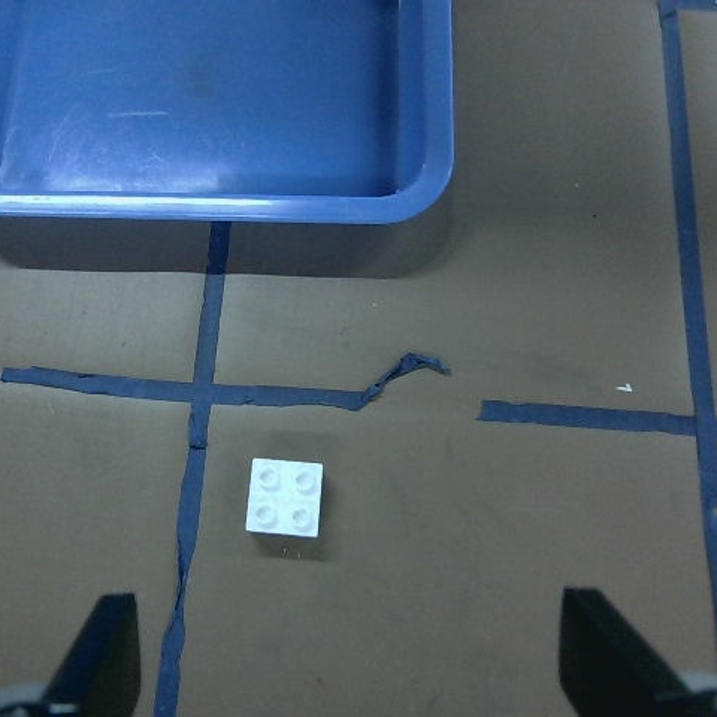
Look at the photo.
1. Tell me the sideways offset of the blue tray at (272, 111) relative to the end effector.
Close to 25 millimetres left.
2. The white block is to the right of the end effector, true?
Nope.
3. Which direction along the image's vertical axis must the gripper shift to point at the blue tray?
Up, in the image.
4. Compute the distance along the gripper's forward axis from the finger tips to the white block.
It's 143 millimetres.
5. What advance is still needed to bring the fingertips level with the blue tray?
239 millimetres ahead.
